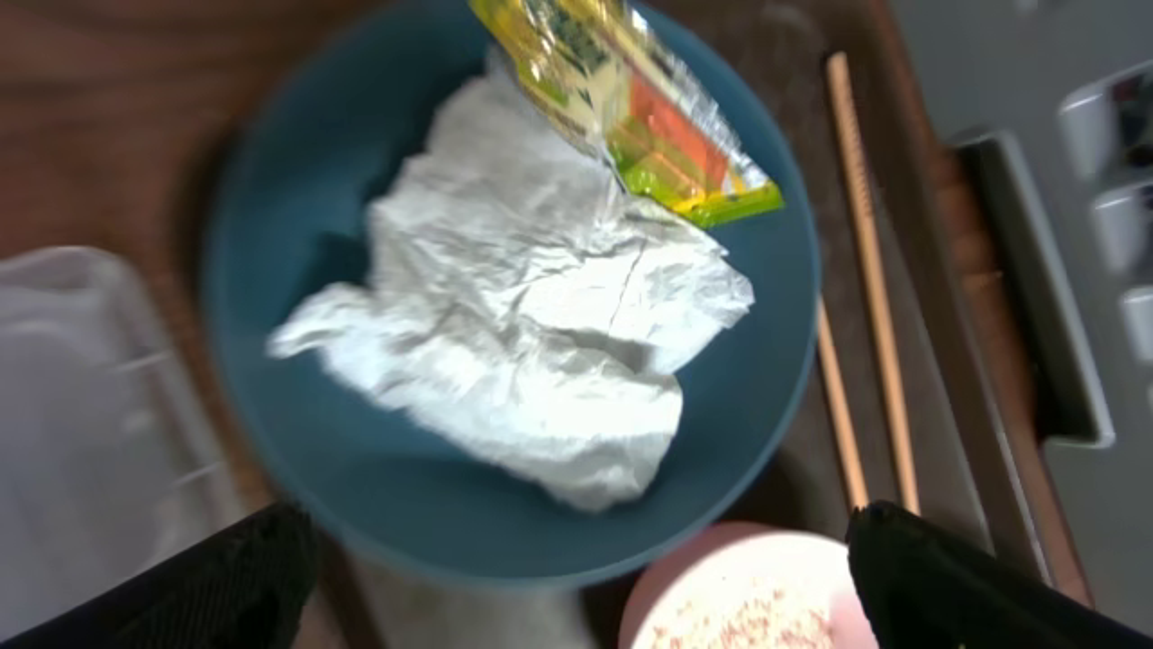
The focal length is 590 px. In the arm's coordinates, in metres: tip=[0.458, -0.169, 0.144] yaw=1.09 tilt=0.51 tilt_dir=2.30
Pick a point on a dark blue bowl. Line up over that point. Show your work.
Dark blue bowl: at (426, 507)
Going straight down, the gripper lands at: (511, 420)
Error right in the image ≈ -0.031 m
Error up in the image ≈ -0.029 m
Image right, in the arm's axes = (cos(yaw), sin(yaw)) = (cos(1.09), sin(1.09)) = (0.462, 0.887)
Image up, in the arm's axes = (-sin(yaw), cos(yaw)) = (-0.887, 0.462)
Move = error right · image right + error up · image up = -0.031 · (0.462, 0.887) + (-0.029) · (-0.887, 0.462) = (0.011, -0.041) m
Target = tip + move = (0.458, -0.169) + (0.011, -0.041) = (0.469, -0.210) m
Distance to move = √(0.011² + (-0.041)²) = 0.042 m
Lined up before moving (within 0.02 m)? 0.042 ≥ 0.02, so no
